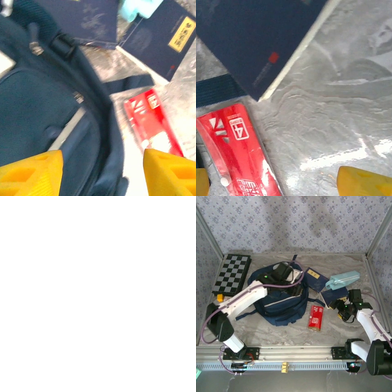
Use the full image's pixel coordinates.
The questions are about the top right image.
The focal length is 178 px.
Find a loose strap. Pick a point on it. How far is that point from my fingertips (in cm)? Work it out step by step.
Where the fingertips would meet: pixel (273, 176), depth ≈ 9.3 cm
Loose strap: pixel (202, 93), depth ≈ 16.0 cm
Ahead = object depth - fingertip depth = 16.0 - 9.3 = 6.7 cm
Right of the fingertips ≈ -6.3 cm
Down from the fingertips ≈ -5.0 cm
Straight-line distance = √(ahead² + right² + down²) = √(6.7² + (-6.3)² + (-5.0)²) = 10.5 cm
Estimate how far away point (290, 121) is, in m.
0.154
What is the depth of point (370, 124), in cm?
12.0
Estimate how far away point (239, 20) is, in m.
0.133
